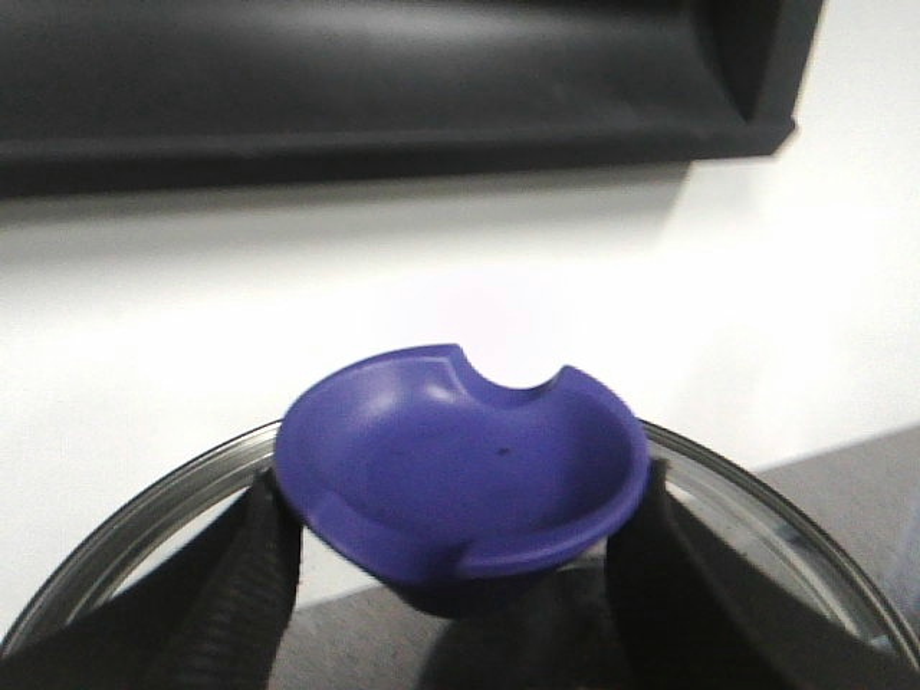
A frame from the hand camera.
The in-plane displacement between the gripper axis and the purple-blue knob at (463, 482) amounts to 1 mm to the right and 5 mm up.
